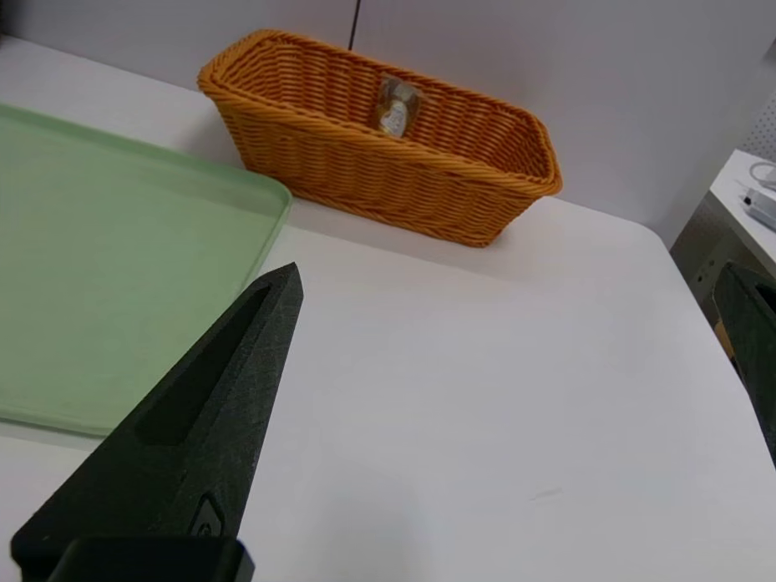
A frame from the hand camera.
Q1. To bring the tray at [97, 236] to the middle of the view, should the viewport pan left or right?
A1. left

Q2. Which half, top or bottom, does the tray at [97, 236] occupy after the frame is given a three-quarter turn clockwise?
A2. bottom

